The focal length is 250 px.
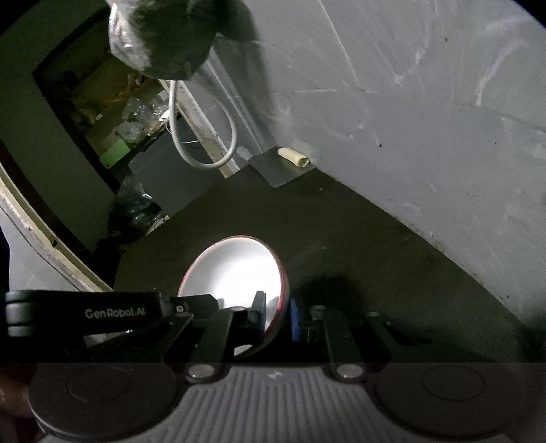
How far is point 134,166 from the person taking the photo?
1016 mm

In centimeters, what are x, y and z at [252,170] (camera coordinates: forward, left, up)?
(52.1, 4.7, 13.8)

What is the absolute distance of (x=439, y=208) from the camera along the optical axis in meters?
0.174

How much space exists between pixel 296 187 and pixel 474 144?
0.299m

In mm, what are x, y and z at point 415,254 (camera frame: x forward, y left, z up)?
(209, -132, -18)

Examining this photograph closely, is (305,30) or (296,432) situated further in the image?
(305,30)

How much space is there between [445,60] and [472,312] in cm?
17.5

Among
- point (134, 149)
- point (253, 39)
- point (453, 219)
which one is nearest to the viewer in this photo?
point (453, 219)

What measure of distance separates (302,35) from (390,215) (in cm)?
20.9

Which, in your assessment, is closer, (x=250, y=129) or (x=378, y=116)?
(x=378, y=116)

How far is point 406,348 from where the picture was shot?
0.203 ft

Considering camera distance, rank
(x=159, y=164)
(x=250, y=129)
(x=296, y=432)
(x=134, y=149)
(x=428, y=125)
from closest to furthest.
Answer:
(x=296, y=432) → (x=428, y=125) → (x=250, y=129) → (x=159, y=164) → (x=134, y=149)

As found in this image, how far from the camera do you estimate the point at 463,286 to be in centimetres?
16.2

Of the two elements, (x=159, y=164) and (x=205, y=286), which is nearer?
(x=205, y=286)

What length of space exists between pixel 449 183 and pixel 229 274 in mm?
173

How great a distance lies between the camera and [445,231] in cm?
18.1

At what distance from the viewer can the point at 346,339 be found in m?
0.071

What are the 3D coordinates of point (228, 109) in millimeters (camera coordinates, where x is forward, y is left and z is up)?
(644, 132, 359)

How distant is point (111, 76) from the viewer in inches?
53.70

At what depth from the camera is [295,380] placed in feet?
0.166

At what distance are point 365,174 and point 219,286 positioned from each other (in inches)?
7.77

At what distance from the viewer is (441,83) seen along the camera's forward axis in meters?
0.097

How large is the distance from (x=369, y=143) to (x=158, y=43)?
325mm
